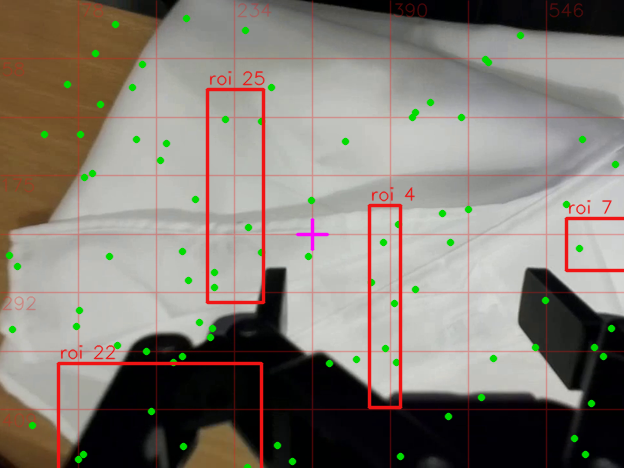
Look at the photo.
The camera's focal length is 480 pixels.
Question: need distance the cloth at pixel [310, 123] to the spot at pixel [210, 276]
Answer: Around 0.148 meters.

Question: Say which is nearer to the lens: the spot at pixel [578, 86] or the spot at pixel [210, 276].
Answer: The spot at pixel [578, 86], I think.

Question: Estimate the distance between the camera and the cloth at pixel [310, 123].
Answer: Depth: 0.360 meters.

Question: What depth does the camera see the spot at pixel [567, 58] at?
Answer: The depth is 0.337 meters.

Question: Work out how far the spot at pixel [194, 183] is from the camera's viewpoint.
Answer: Looks like 0.382 meters.

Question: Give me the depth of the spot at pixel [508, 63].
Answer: Roughly 0.343 meters.

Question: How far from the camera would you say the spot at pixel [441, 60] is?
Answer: 0.339 meters or so.

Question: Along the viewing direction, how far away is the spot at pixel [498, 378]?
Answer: Its depth is about 0.379 meters.

